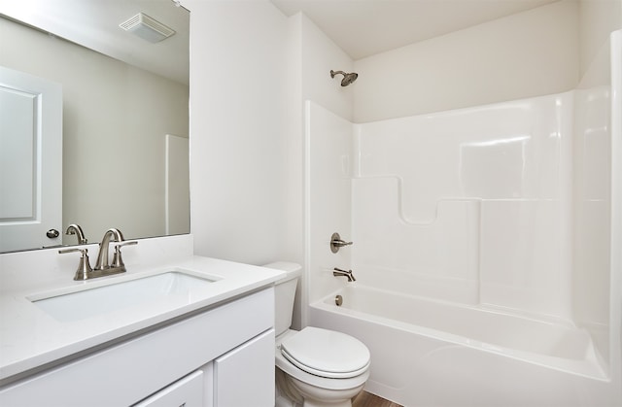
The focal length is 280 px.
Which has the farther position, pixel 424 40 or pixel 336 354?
pixel 424 40

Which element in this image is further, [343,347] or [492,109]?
[492,109]

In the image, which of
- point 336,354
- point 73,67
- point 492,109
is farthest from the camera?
point 492,109

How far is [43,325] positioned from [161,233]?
66 centimetres

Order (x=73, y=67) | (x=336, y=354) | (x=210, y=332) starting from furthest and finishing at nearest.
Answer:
(x=336, y=354) → (x=73, y=67) → (x=210, y=332)

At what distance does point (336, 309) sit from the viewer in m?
1.80

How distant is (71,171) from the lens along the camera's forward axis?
999 millimetres

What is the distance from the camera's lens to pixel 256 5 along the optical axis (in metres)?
1.72

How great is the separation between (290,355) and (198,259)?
0.61 metres

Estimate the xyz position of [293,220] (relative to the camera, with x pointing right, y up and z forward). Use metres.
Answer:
(-0.12, -0.11, 1.94)

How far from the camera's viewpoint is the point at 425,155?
214 cm

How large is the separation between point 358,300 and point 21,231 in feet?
6.61

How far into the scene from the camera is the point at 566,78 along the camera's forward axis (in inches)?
71.0

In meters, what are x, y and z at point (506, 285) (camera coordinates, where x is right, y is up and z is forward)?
(1.28, -0.53, 1.83)

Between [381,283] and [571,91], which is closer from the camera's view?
[571,91]

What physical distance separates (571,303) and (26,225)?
2.64m

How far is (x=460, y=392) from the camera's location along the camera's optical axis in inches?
55.1

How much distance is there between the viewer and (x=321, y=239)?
2.00m

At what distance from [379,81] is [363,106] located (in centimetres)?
24

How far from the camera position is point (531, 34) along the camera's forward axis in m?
1.89

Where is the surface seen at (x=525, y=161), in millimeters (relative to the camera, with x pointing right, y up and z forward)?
(1384, 270, 1817)

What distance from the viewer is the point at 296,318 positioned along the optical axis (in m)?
1.86

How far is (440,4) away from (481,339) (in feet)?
7.26
